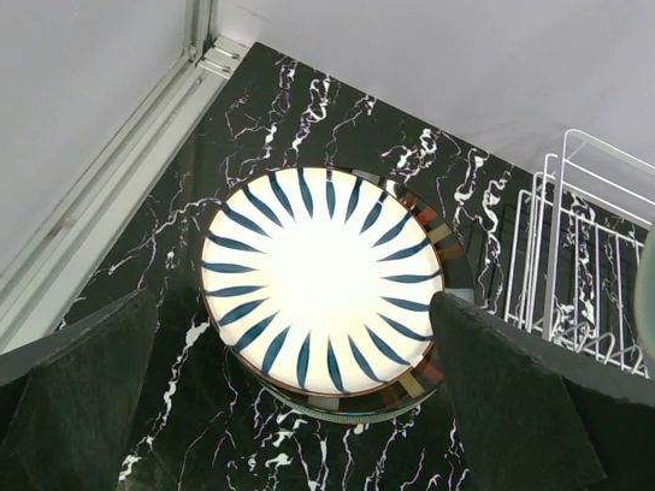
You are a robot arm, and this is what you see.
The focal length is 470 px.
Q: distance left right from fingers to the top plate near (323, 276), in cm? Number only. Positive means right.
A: 1.8
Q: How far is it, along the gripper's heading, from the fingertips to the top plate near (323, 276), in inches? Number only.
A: 5.9
